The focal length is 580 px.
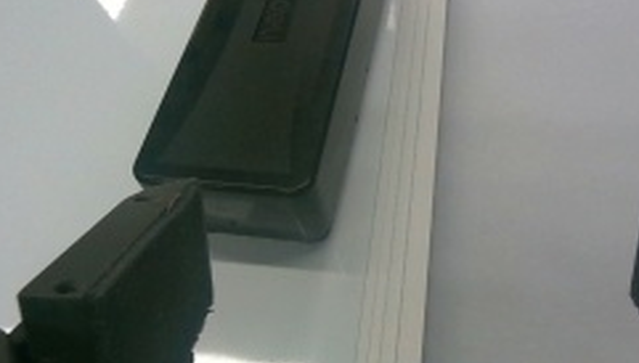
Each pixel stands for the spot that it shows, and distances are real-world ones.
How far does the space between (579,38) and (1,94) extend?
21.9 centimetres

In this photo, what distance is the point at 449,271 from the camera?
0.548 ft

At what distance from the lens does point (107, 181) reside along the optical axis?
201 mm

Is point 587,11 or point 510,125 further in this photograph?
point 587,11

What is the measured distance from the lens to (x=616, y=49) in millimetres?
206

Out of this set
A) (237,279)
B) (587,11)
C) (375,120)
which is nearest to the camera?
(237,279)

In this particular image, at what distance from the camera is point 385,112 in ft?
0.637

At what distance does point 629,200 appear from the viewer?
0.560 feet

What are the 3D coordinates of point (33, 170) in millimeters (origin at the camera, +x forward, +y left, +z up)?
(209, 97, 3)

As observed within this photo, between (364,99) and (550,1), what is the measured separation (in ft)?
0.301

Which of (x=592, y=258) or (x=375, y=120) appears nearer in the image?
(x=592, y=258)

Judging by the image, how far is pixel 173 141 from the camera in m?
0.162

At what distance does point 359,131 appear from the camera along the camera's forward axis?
0.634ft

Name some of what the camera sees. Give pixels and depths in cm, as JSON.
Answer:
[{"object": "eraser", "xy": [271, 46], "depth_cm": 17.7}]

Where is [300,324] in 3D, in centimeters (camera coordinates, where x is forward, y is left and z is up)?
(16.0, 0.5, -4.0)

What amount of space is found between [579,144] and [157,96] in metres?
0.150

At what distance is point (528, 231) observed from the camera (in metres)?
0.170

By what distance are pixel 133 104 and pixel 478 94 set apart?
12.4cm
